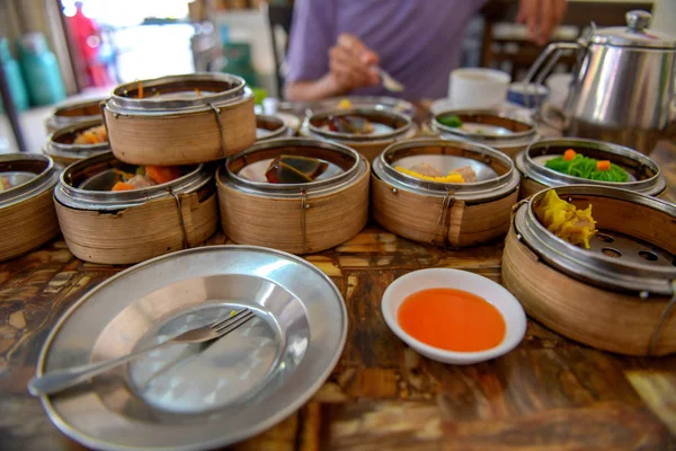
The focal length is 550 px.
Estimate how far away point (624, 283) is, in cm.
33.0
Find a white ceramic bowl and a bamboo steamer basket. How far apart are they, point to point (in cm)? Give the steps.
White ceramic bowl: pixel (463, 284), depth ≈ 38.5 cm
Bamboo steamer basket: pixel (132, 212), depth ≈ 41.5 cm
Offset across the image ≈ 24.9 cm
Depth offset = 41.5 - 38.5 = 3.0 cm
Distance = sqrt(offset across the image^2 + depth offset^2) = sqrt(24.9^2 + 3.0^2) = 25.1 cm
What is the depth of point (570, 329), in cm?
35.7
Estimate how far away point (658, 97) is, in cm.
53.5
